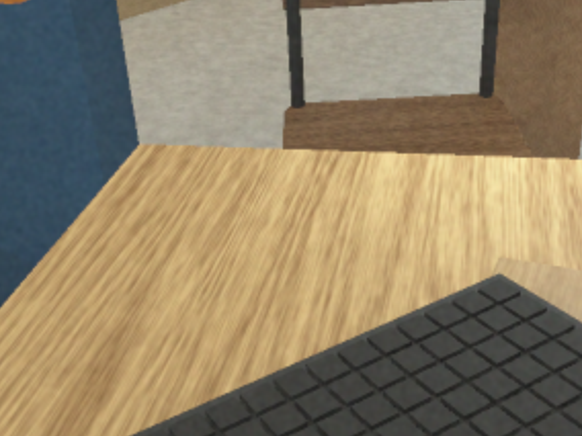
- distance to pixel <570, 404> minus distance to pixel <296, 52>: -130.2 cm
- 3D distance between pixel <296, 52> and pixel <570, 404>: 137.1 cm
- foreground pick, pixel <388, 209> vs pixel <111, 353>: pixel <111, 353>
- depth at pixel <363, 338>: 44.4 cm
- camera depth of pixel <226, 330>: 48.2 cm
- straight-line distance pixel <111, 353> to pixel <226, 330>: 6.5 cm
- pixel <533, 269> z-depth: 51.9 cm
